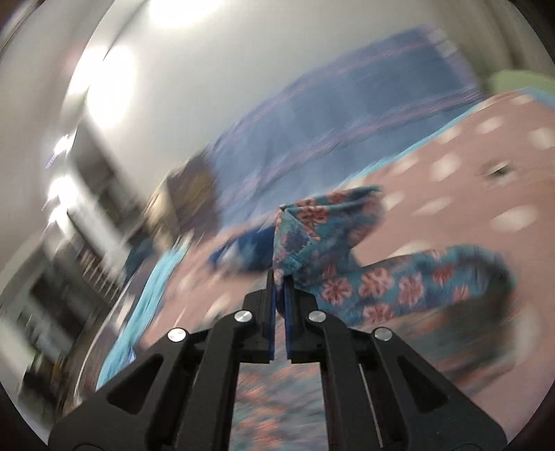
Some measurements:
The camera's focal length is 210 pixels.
**What's the range from the camera to the spot at pixel (286, 127)? Measure in cm. Just the number.**
93.5

**Which is the closer of the two, the spot at pixel (308, 331) or the spot at pixel (287, 158)?**
spot at pixel (308, 331)

**Now find how far the spot at pixel (363, 142) is from the spot at pixel (104, 303). Measure in cm. Just the number.**
420.4

**depth of the spot at pixel (104, 303)
Measure in cm. Just the number.**
259.3

